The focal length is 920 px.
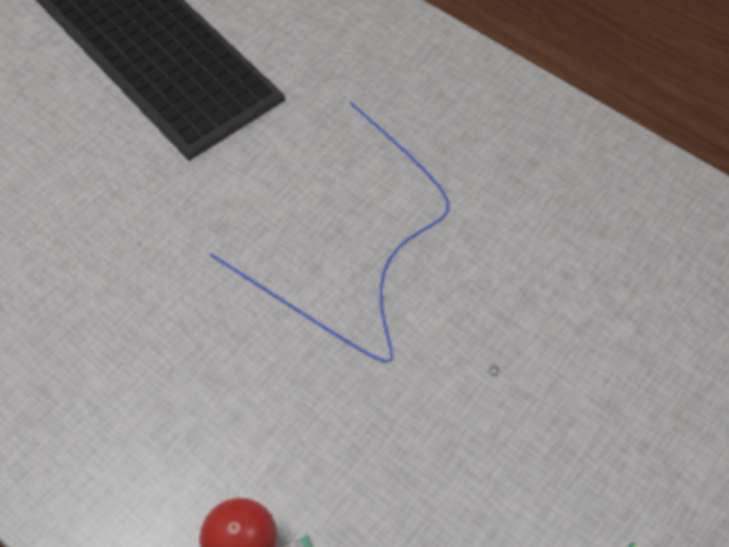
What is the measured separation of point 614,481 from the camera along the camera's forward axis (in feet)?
2.629

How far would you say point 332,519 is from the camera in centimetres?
78.6

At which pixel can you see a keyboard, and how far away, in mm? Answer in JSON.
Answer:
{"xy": [150, 42], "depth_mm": 1046}

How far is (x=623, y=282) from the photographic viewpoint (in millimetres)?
904

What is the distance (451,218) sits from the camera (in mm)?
944

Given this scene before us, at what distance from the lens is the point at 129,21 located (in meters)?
1.066

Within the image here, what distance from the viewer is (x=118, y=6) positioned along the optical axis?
3.525 ft

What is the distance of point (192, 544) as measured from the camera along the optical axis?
2.548 ft

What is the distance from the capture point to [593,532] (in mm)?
779

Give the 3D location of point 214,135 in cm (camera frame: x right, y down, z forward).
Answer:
(-15.8, -14.6, 98.2)

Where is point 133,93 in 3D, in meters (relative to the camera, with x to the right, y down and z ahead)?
(-0.251, -0.196, 1.012)
